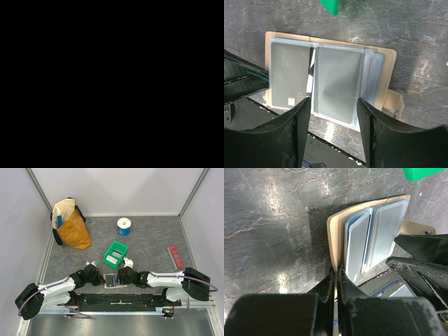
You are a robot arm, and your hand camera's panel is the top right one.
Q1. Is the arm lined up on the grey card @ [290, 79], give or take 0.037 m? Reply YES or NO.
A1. NO.

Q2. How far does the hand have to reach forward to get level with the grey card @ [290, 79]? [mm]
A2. Approximately 35 mm.

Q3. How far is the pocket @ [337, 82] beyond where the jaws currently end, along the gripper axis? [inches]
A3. Approximately 0.8 in.

